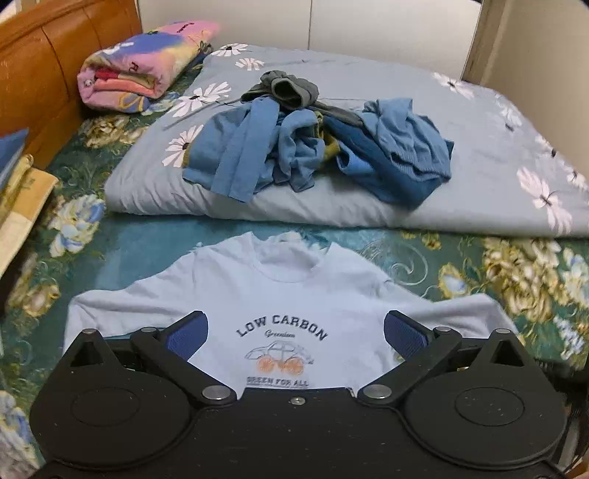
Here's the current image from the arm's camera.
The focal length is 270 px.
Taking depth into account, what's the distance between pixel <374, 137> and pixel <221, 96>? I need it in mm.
521
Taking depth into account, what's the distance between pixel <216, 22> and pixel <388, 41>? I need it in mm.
1044
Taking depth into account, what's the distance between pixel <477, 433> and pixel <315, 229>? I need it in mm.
490
